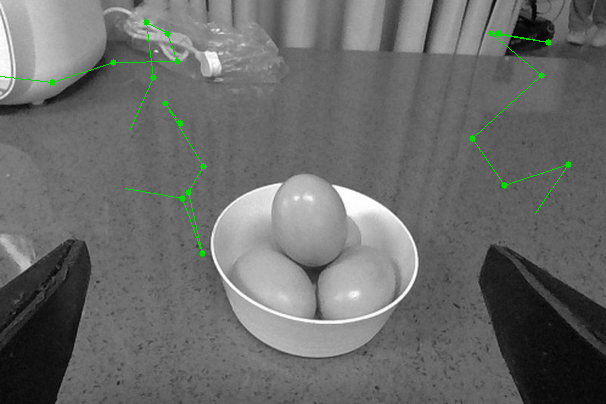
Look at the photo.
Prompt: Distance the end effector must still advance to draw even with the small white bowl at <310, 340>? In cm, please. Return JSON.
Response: {"result_cm": 9}

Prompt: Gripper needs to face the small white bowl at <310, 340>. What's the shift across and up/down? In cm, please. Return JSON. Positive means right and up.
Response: {"right_cm": 3, "up_cm": -14}

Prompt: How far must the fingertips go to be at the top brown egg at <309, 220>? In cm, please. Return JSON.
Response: {"result_cm": 16}

